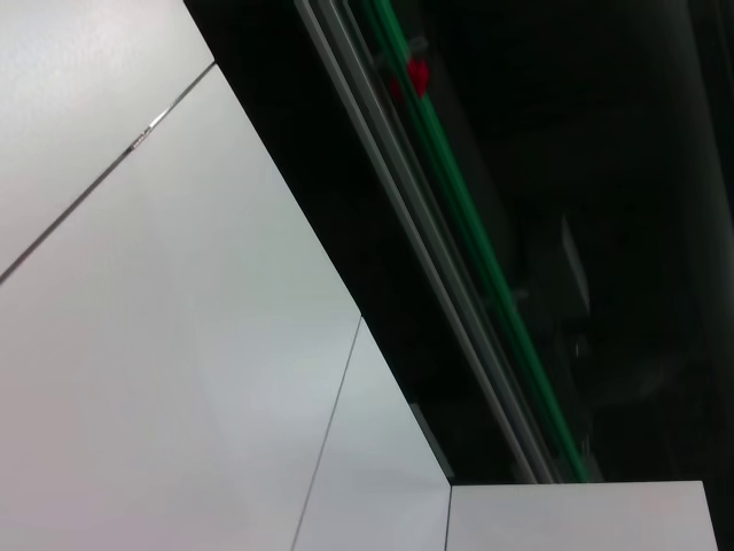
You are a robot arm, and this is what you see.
Operator: Depth reading at point <695, 405> (metres)?
Robot: 3.11
Operator: In this picture, how far from the camera is point <487, 74> (metres)?
Robot: 2.49
Operator: In the actual world, point <695, 405> is how far from point <320, 200> (metres)?
Robot: 1.90
